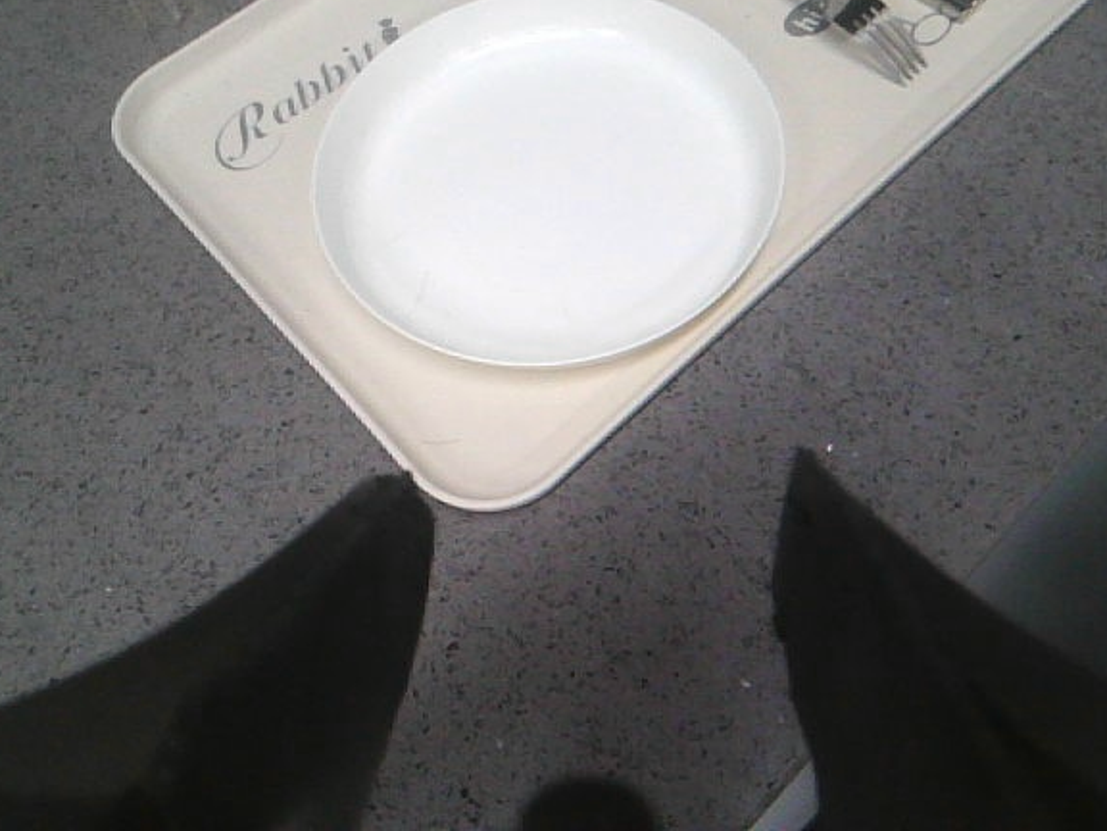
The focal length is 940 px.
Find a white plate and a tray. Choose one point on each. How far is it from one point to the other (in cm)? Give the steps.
White plate: at (548, 176), depth ≈ 38.4 cm
Tray: at (223, 120), depth ≈ 41.4 cm
Difference across the image ≈ 14.6 cm
Depth difference = 41.4 - 38.4 = 3.0 cm
Straight-line distance = √(difference across the image² + depth difference²) = √(14.6² + 3.0²) = 14.9 cm
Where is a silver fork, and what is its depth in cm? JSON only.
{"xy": [852, 8], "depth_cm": 40.2}
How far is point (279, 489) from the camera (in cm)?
33.1
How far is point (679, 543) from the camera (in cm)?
31.2
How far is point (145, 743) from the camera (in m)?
0.065
